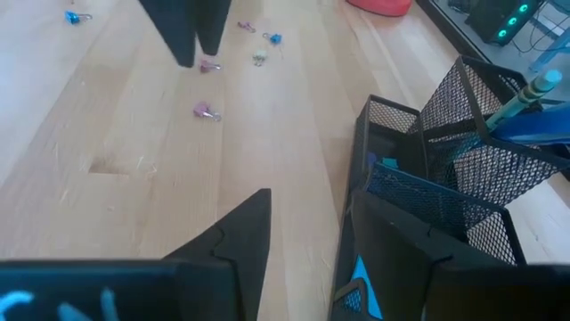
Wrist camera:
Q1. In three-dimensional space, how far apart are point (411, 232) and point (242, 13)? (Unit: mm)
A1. The real-world distance between point (411, 232) and point (242, 13) is approximately 426mm.

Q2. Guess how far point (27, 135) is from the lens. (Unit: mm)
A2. From the viewpoint of this photo, point (27, 135) is 219mm away.

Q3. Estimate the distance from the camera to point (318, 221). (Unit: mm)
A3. The distance from the camera to point (318, 221) is 226mm.

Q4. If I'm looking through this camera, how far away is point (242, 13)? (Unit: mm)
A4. From the look of it, point (242, 13) is 420mm from the camera.

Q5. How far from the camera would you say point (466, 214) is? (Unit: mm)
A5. The distance from the camera to point (466, 214) is 219mm.

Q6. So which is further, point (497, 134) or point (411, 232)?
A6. Of point (497, 134) and point (411, 232), the one sitting further away is point (497, 134).

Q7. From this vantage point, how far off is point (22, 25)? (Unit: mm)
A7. The depth at point (22, 25) is 300mm.

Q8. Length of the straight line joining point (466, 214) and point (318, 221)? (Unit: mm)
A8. Point (318, 221) lies at a distance from point (466, 214) of about 113mm.

